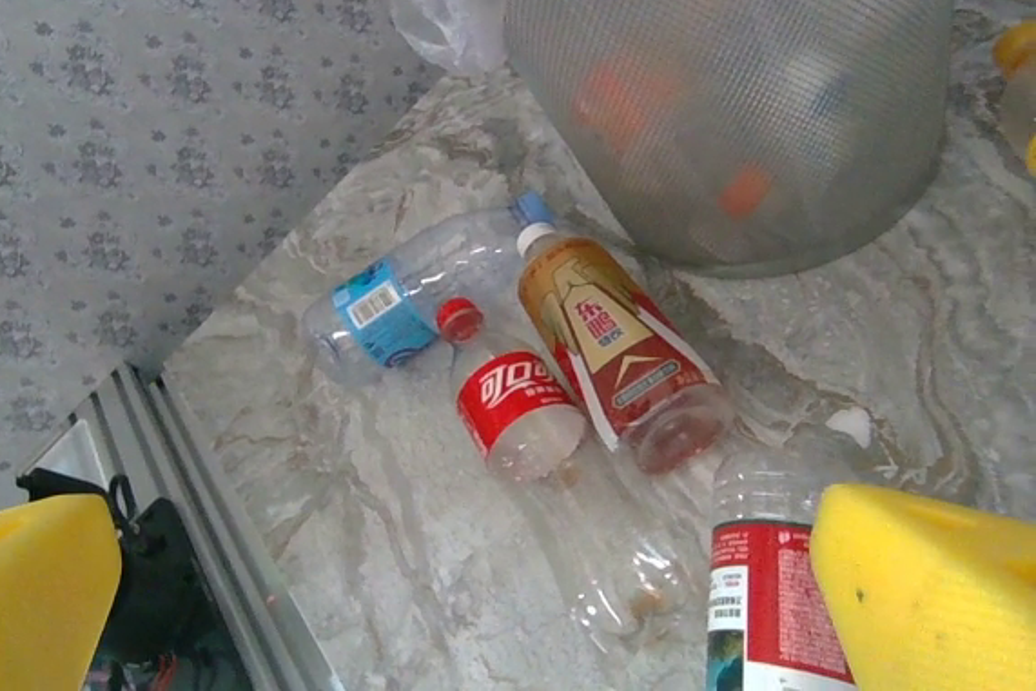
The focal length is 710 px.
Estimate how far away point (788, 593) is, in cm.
27.0
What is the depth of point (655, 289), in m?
0.464
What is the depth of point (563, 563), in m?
0.386
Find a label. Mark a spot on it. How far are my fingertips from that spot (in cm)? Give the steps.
Where the fingertips would meet: at (465, 524), depth ≈ 9.3 cm
Label: at (372, 301), depth ≈ 49.3 cm
Ahead = object depth − fingertip depth = 49.3 − 9.3 = 40.0 cm
Right of the fingertips ≈ -6.0 cm
Down from the fingertips ≈ -0.4 cm
Straight-line distance = √(ahead² + right² + down²) = √(40.0² + (-6.0)² + (-0.4)²) = 40.4 cm
